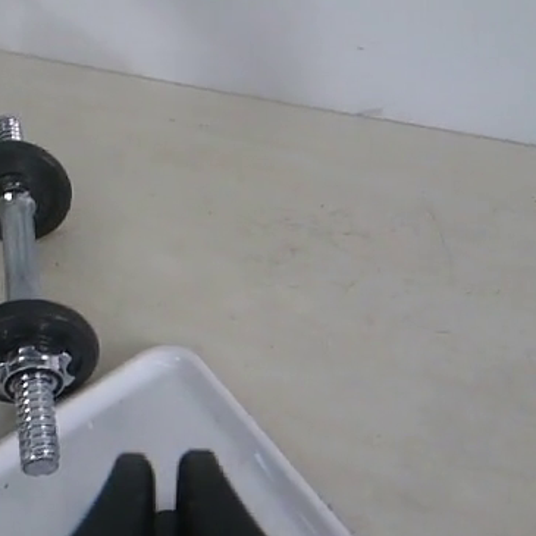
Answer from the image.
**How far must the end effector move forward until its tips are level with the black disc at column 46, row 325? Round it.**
32 centimetres

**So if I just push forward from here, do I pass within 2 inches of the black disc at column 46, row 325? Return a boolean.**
False

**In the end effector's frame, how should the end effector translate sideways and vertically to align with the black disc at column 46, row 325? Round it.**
Left by 7 centimetres / down by 10 centimetres

